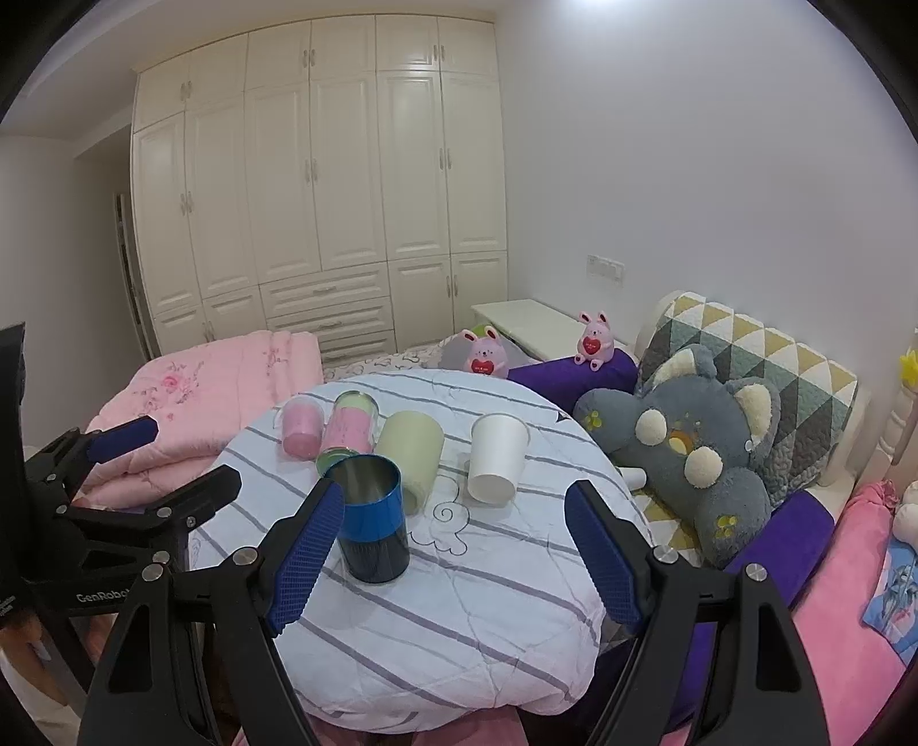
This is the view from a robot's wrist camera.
A grasp on the white paper cup located at 498,436 requires a jaw opening of about 6 cm.
The grey plush toy located at 699,434 appears at a camera distance of 65 cm.
The estimated length of the white paper cup located at 498,436 is 10 cm.
The z-distance from the camera to the white paper cup located at 498,436 is 39 cm.
